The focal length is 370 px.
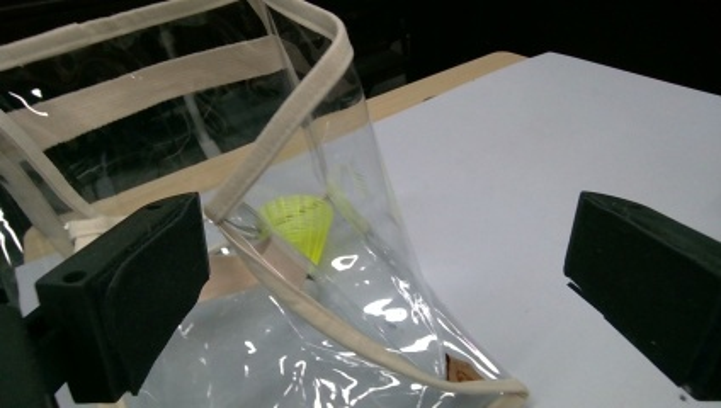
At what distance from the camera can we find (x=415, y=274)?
300mm

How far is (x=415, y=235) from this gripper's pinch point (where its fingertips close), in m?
0.224

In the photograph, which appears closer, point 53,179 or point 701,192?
point 53,179

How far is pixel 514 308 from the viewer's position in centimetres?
27.3

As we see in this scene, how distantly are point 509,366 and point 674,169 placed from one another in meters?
0.304

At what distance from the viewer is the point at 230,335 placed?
26.4cm

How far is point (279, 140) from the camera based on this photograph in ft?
0.494

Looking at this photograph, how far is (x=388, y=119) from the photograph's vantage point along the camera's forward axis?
492 millimetres

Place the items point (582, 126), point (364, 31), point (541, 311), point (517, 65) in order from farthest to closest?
point (364, 31) > point (517, 65) > point (582, 126) > point (541, 311)

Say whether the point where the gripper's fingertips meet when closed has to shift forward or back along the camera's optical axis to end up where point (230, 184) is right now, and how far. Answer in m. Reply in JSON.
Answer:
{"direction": "forward", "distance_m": 0.046}

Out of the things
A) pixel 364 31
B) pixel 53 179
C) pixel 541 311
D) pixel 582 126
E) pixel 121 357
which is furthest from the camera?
pixel 364 31

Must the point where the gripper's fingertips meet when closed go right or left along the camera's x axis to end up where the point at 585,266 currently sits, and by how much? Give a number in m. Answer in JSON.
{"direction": "right", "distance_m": 0.043}

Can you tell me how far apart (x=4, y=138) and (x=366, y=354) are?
0.215 metres

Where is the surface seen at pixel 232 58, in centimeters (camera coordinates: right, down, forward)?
(-9.2, -10.4, 26.3)

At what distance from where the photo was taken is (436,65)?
1576 mm

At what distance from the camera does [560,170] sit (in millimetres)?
390

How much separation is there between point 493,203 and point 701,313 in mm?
306

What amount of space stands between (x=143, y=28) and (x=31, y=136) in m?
0.094

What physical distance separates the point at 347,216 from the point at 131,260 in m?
0.291

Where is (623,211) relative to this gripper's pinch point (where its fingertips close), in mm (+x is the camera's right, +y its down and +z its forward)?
(47, -6, -35)

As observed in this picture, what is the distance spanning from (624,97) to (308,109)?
53.2cm

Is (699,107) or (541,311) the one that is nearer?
(541,311)

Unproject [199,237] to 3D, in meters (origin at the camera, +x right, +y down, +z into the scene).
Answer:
(-0.038, 0.008, 0.088)

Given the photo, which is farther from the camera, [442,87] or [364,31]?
[364,31]

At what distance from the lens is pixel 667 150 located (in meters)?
0.405

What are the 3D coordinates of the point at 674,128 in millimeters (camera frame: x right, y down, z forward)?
(375, -91, 438)

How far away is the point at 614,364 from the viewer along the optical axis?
23.8 centimetres
